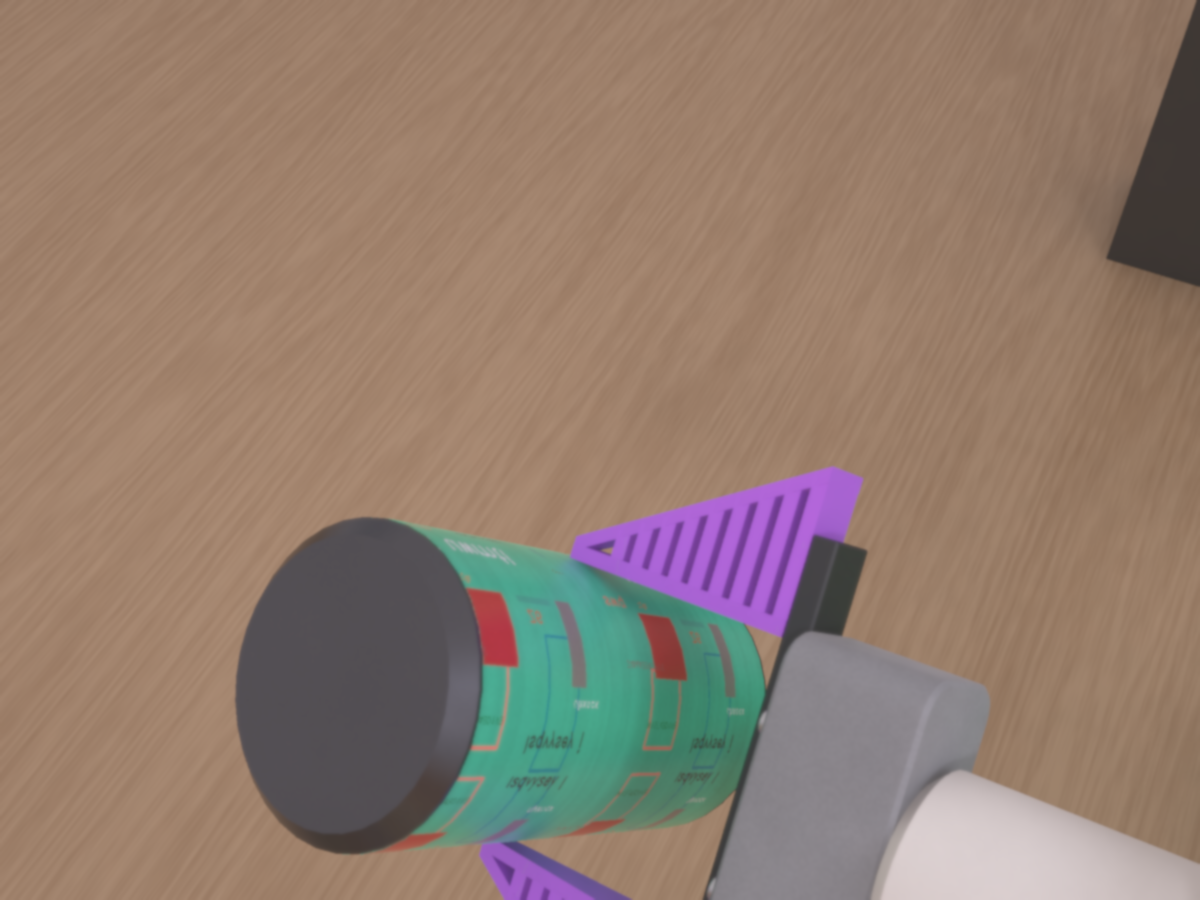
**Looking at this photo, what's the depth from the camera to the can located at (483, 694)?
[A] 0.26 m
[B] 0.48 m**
[A]

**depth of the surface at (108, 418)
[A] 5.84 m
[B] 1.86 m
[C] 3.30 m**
[B]

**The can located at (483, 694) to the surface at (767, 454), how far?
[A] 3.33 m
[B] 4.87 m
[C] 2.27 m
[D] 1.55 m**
[D]

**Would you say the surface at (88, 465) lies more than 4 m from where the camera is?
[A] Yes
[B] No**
[B]

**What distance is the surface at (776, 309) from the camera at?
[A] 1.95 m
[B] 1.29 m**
[A]

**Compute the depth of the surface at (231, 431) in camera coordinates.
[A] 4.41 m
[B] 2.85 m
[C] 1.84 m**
[C]

